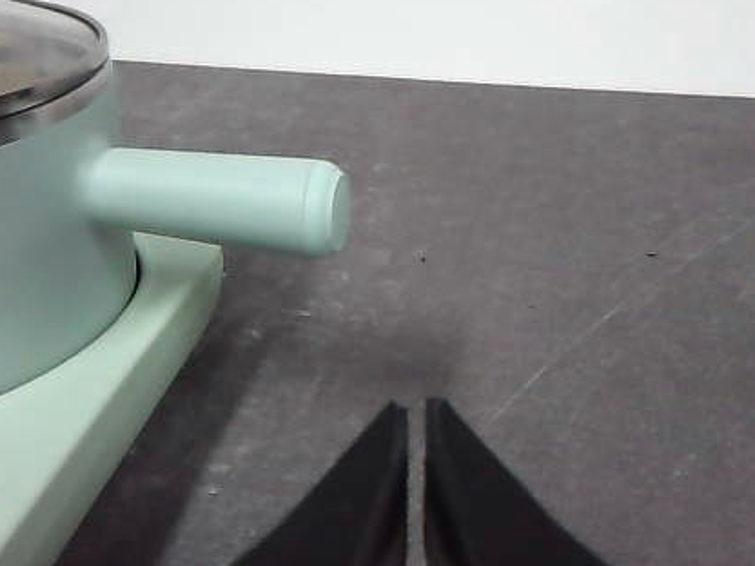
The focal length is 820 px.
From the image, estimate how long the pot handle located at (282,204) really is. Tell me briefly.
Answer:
The estimated length of the pot handle located at (282,204) is 8.4 centimeters.
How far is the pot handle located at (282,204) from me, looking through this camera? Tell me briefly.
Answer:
In this image, the depth of the pot handle located at (282,204) is roughly 24.9 centimeters.
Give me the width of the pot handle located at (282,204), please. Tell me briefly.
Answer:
To fit around the pot handle located at (282,204), the fingers should spread 2.8 centimeters.
